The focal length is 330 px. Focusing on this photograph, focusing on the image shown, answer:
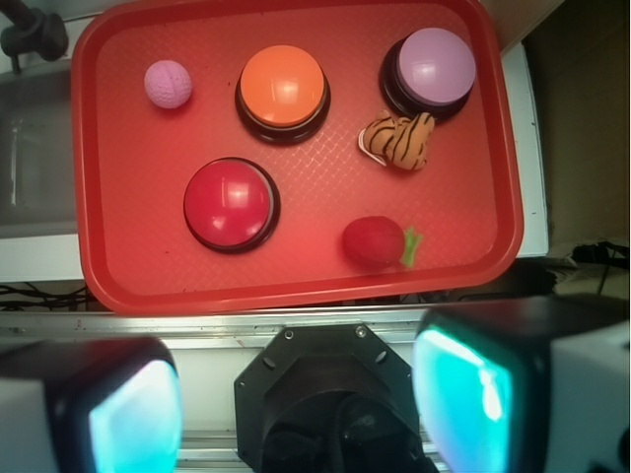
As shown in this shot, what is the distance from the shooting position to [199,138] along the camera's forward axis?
306 millimetres

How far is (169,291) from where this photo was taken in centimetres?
30.1

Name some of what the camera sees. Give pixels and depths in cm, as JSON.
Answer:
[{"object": "red tray", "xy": [129, 247], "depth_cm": 30.1}, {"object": "red button", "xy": [229, 204], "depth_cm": 27.1}, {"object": "small red fuzzy ball", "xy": [374, 241], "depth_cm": 26.3}]

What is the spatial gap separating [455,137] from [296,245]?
7.36 inches

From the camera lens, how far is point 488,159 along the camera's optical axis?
0.31 metres

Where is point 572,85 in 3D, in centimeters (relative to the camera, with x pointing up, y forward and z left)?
(14.8, 27.9, -25.8)

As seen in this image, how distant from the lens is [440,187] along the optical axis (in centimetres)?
30.7

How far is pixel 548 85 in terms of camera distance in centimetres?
30.8

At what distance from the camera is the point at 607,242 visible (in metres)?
0.26

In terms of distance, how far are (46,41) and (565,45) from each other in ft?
1.67

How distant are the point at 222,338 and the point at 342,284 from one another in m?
0.12

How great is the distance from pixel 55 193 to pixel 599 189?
507 mm

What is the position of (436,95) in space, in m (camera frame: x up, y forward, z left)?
(0.126, 0.274, -0.118)

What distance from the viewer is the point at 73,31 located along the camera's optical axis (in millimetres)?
312

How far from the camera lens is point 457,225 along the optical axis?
306mm
